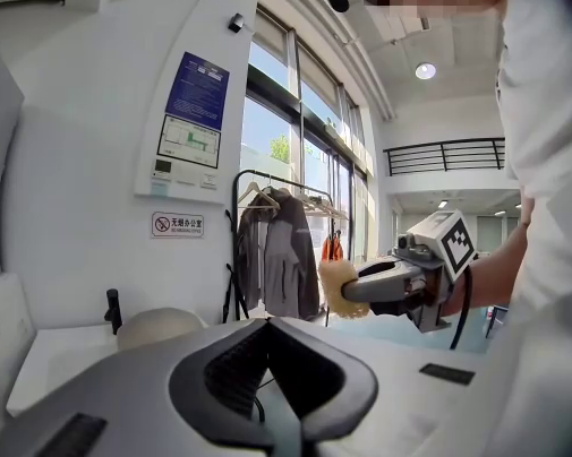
[request] How far is the surface at (378, 214) from me, looking through this camera (metres)? Format: JSON
[reply] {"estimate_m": 3.60}
[request] Let me know the depth of the surface at (377, 286). [metres] Format: JSON
[reply] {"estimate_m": 0.19}
[request] Quick one: how much further out is the surface at (336, 91) than the surface at (240, 277) (metres)? Format: JSON
[reply] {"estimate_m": 2.28}
[request] Give me the depth of the surface at (257, 96). [metres] Format: JSON
[reply] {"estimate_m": 1.43}
[request] How far back from the lens is the surface at (271, 241) (metres)? Format: JSON
[reply] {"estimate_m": 0.98}
[request] Estimate how far from the lens the surface at (255, 139) is. [metres] Format: JSON
[reply] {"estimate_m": 1.47}
[request] Distance of the surface at (336, 91) relative to the surface at (271, 241) (metres)? Format: JSON
[reply] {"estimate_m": 4.05}
